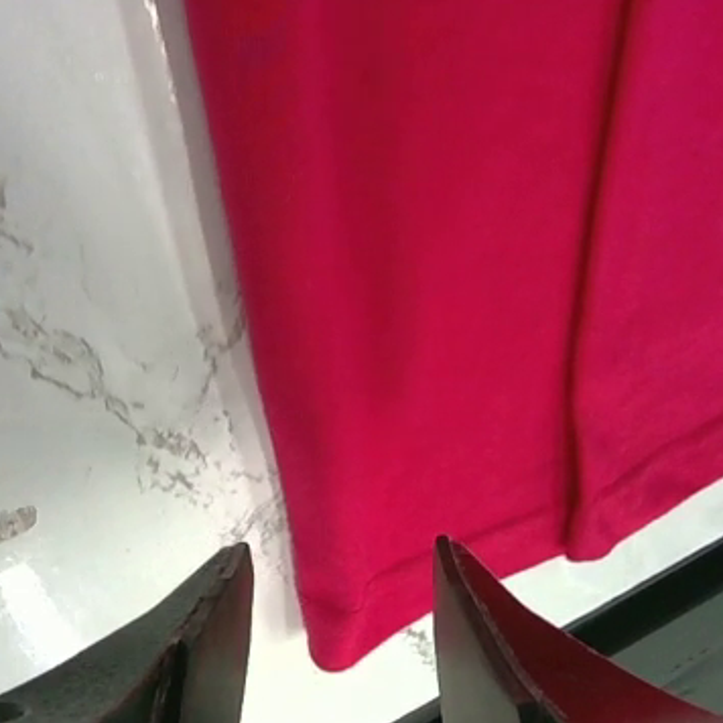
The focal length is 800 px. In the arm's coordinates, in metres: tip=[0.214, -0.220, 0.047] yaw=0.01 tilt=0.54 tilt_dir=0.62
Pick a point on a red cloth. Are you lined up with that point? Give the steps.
Red cloth: at (559, 220)
Going straight down, the gripper lands at: (258, 455)
Error right in the picture ≈ 0.074 m
Error up in the picture ≈ 0.044 m
Picture right, in the arm's axes = (cos(yaw), sin(yaw)) = (cos(0.01), sin(0.01)) = (1.000, 0.010)
Picture up, in the arm's axes = (-sin(yaw), cos(yaw)) = (-0.010, 1.000)
Move = error right * picture right + error up * picture up = 0.074 * (1.000, 0.010) + 0.044 * (-0.010, 1.000) = (0.074, 0.045) m
Target = tip + move = (0.214, -0.220) + (0.074, 0.045) = (0.288, -0.175) m
Length of the move = sqrt(0.074^2 + 0.045^2) = 0.087 m
Lined up (within 0.02 m)? 0.087 >= 0.02, so no
